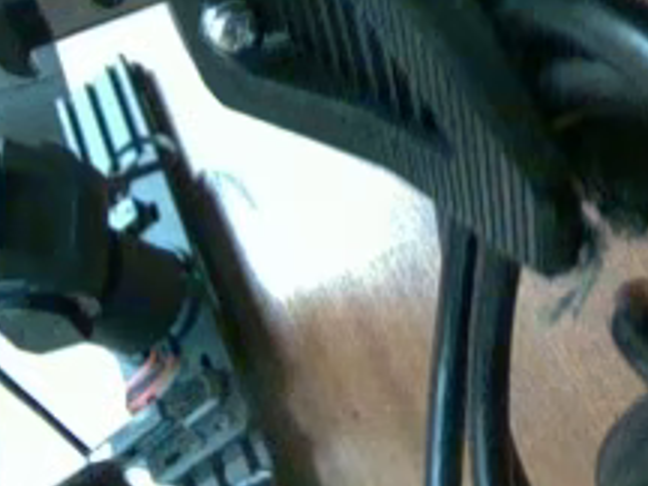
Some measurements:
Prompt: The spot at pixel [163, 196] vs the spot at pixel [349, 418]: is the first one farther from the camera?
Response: Yes

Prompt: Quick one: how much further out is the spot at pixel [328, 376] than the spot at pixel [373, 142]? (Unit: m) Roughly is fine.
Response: 0.43 meters

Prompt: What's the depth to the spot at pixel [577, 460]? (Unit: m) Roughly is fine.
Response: 0.45 meters

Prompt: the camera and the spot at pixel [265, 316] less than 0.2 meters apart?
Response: No

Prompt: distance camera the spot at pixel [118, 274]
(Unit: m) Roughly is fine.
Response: 0.53 meters

